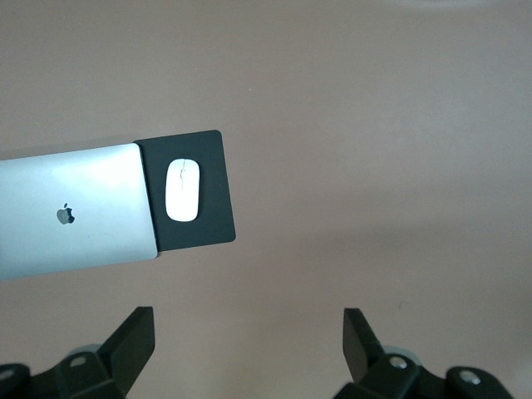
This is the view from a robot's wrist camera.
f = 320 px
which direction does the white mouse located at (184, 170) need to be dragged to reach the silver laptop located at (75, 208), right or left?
left

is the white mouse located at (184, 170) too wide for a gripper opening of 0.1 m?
no

